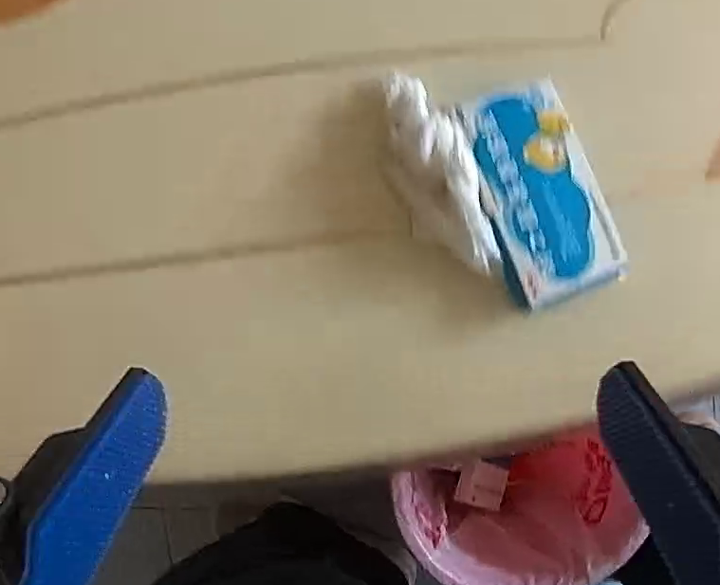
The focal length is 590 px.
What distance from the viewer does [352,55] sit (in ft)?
1.031

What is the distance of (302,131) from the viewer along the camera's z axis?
0.309m

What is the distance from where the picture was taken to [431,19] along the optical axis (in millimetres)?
317

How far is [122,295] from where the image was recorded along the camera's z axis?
0.987ft

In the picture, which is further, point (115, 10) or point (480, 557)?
point (480, 557)

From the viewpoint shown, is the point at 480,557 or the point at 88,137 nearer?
the point at 88,137

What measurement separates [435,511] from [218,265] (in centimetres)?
39.0

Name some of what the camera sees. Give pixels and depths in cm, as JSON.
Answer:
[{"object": "cream table", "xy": [195, 175], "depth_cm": 30.7}, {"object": "blue tissue pack", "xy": [543, 196], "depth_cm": 28.4}, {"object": "pink-lined trash bin", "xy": [519, 545], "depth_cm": 56.6}]

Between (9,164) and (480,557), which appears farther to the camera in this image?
(480,557)

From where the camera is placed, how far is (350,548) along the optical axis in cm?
57.1

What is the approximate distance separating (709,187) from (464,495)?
44.0cm

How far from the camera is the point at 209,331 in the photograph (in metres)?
0.299

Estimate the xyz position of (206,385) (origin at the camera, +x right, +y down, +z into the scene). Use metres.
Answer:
(-0.080, 0.050, 0.296)

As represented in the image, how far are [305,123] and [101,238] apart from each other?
0.434 ft

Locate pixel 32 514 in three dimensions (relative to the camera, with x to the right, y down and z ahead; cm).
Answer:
(-4.9, 3.5, 7.3)

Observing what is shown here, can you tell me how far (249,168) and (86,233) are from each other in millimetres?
101

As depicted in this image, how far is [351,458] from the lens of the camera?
0.293 meters

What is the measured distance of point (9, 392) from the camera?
11.63 inches
